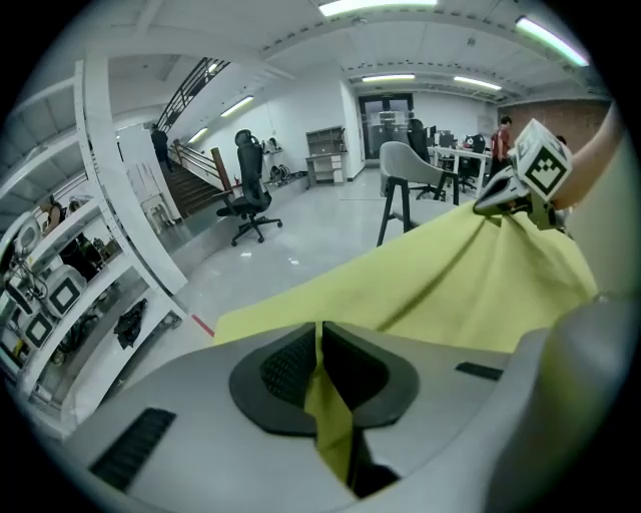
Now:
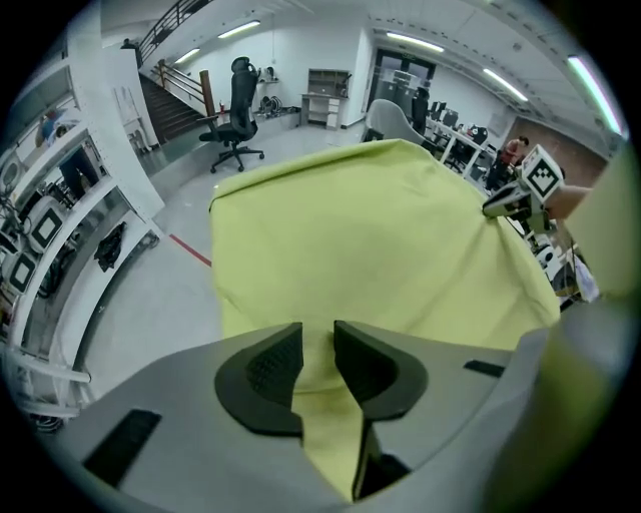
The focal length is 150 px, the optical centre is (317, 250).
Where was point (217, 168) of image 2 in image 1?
[238, 241]
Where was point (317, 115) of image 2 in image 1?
[324, 174]
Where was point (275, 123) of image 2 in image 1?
[287, 190]
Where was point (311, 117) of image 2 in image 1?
[319, 177]
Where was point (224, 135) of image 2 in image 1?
[240, 209]
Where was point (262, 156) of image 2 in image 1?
[280, 224]
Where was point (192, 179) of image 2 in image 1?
[214, 254]
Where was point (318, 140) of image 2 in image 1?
[330, 198]
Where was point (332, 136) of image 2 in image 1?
[341, 191]
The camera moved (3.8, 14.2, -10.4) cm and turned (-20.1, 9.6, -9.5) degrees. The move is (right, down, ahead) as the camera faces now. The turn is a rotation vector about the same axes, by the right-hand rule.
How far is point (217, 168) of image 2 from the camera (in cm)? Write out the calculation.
Same point in image 1: (238, 241)
Lens distortion: too large to triangulate
Estimated depth ≈ 150.5 cm
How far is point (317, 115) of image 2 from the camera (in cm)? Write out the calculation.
Same point in image 1: (324, 174)
Lens distortion: too large to triangulate
Estimated depth ≈ 272.6 cm
